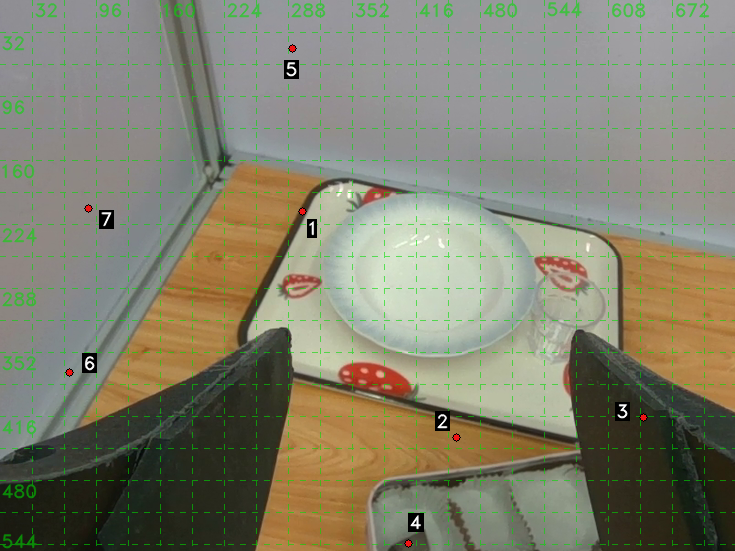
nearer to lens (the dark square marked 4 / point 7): dark square marked 4
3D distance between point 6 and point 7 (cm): 15
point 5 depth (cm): 65
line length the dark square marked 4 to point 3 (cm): 37
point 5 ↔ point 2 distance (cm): 44
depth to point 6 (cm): 58
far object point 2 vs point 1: point 1
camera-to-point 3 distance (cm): 9
